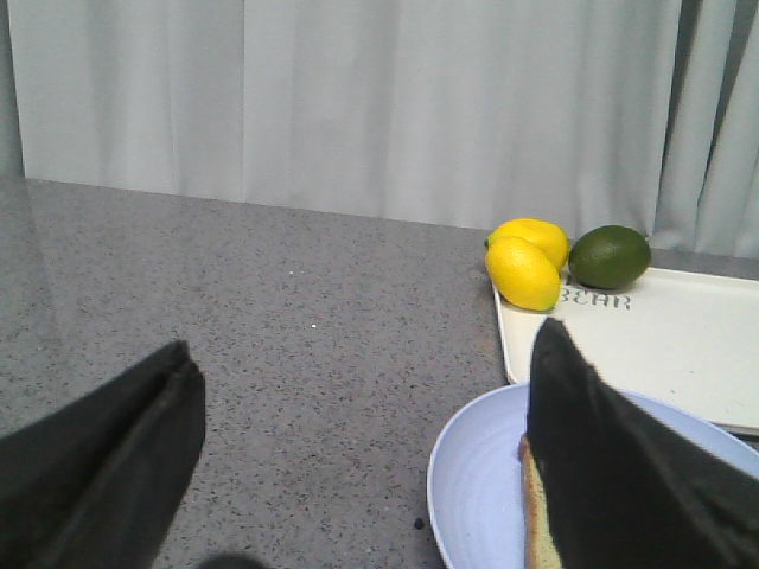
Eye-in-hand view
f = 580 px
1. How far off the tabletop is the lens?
275 mm.
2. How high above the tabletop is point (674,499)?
222 mm.
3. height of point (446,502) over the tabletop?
16 mm.
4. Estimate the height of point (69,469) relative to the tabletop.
220 mm.
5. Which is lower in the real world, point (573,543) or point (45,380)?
Point (45,380).
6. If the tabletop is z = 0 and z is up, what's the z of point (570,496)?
204 mm.
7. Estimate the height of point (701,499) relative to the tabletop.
223 mm.
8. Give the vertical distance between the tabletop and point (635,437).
222 mm.
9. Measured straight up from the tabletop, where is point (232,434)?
0 mm.
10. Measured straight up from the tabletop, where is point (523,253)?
60 mm.
